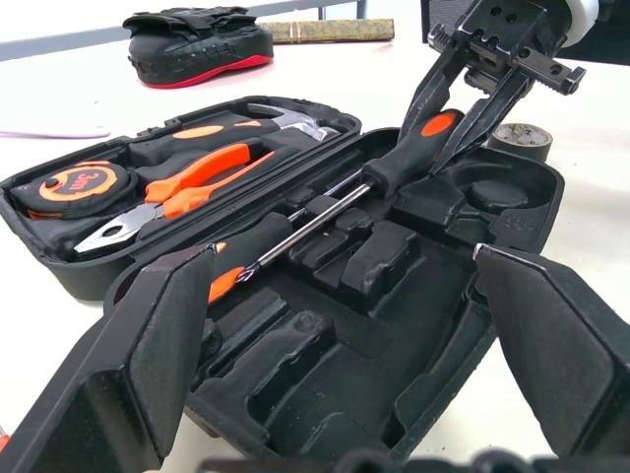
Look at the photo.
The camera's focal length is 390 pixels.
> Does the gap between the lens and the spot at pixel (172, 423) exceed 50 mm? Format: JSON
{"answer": true}
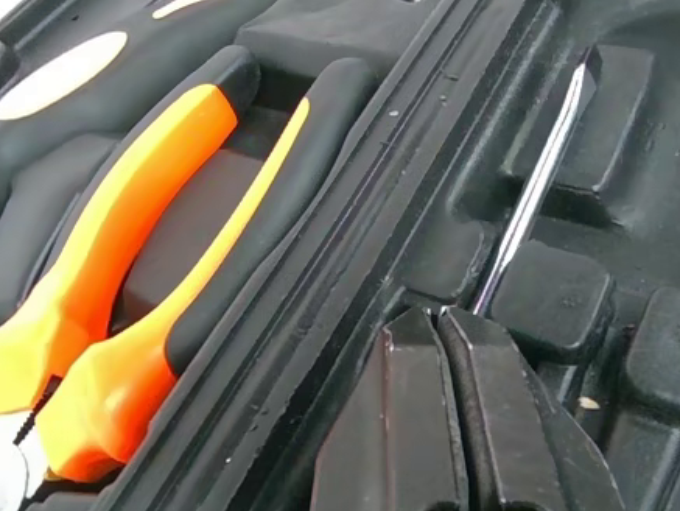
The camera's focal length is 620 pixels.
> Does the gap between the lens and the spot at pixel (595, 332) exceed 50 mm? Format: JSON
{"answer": true}
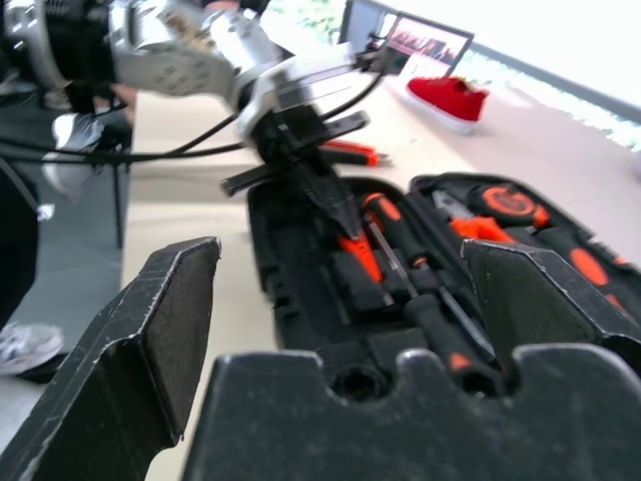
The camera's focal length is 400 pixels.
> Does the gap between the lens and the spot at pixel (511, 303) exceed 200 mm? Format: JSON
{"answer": false}
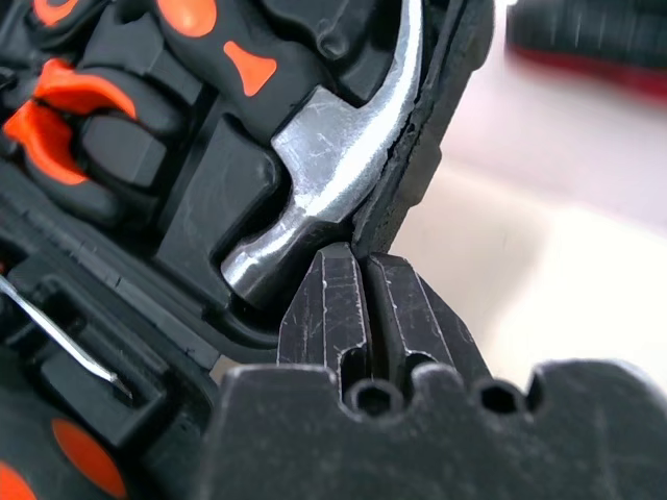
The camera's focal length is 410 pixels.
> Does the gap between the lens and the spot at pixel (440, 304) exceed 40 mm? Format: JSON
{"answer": true}
